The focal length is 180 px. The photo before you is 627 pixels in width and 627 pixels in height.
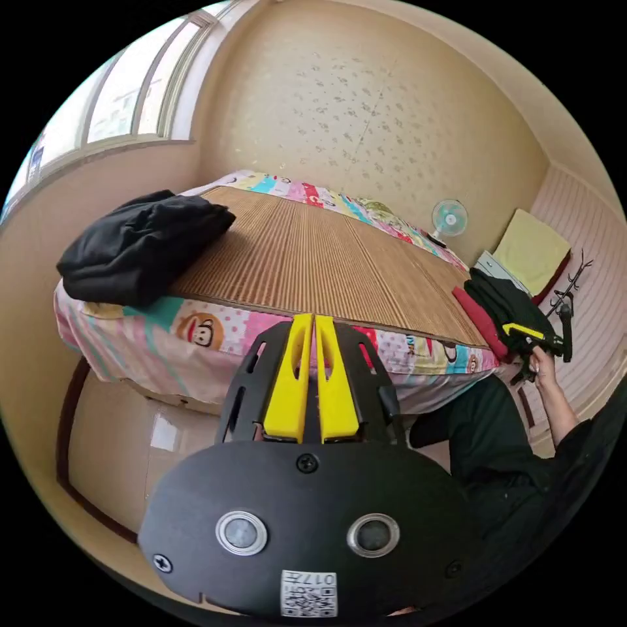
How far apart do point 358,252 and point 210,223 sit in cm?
53.3

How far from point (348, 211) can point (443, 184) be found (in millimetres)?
1539

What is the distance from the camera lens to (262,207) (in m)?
0.746

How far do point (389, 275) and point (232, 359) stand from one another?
586 millimetres

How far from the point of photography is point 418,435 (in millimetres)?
740

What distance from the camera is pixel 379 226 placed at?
1204 millimetres

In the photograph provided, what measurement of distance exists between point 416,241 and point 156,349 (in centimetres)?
175.1

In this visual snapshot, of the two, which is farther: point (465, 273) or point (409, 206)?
point (409, 206)

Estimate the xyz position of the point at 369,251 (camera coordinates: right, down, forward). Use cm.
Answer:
(22.7, -29.8, 73.9)

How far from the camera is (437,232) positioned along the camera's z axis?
5.825ft

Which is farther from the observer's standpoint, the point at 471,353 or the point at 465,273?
the point at 465,273

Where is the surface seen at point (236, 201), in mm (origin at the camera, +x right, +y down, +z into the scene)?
(-386, -578, 732)

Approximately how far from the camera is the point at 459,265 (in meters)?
1.415

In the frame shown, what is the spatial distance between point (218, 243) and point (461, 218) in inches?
90.26

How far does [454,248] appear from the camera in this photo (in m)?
2.076

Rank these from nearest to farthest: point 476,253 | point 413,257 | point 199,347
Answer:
point 199,347, point 413,257, point 476,253

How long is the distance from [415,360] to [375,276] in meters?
0.304

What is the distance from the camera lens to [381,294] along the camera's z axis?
1.688 ft

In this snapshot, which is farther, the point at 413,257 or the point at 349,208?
the point at 349,208

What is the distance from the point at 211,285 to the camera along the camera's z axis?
339mm

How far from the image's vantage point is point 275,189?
113.3 cm

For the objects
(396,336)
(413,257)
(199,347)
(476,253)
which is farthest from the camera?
(476,253)

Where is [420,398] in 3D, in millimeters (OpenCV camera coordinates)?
(337, 248, 507)
